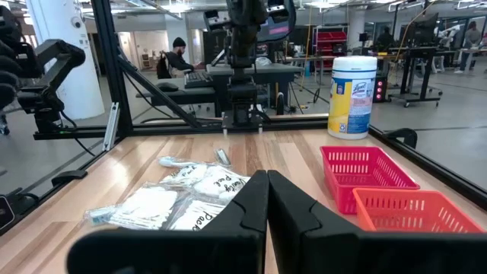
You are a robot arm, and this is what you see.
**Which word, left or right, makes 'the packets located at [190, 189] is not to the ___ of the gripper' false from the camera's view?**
left

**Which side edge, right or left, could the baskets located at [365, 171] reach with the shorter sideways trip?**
right

